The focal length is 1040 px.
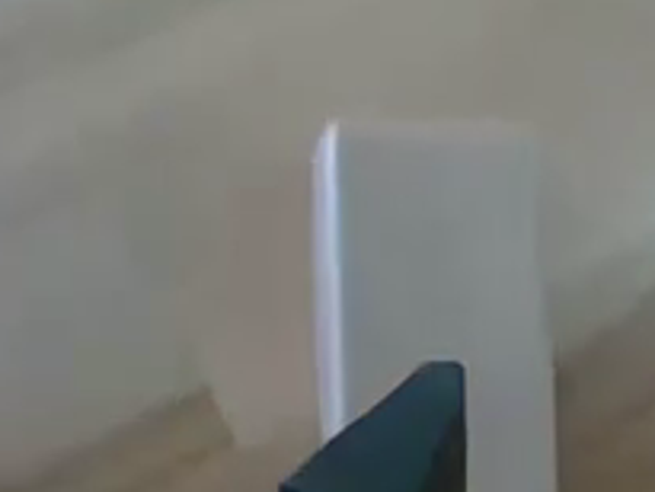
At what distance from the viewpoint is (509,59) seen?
0.169 meters

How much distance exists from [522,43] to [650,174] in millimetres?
31

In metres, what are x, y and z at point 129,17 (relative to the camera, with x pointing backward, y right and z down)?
(-0.167, -0.030, -0.035)

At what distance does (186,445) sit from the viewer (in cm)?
16.2

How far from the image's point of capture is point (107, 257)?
164 mm

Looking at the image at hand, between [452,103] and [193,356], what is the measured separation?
2.24 inches

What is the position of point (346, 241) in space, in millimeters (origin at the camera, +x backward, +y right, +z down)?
(-156, 3, -1)

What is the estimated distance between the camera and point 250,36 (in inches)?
6.58

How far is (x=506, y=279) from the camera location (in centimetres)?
15.6

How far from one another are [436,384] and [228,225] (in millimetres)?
72

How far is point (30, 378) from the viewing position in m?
0.162

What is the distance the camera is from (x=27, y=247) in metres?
0.163

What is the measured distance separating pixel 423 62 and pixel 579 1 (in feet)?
0.095

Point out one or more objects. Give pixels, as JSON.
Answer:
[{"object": "small plain tan wooden block", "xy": [432, 343]}]

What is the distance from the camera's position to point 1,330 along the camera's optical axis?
0.533ft
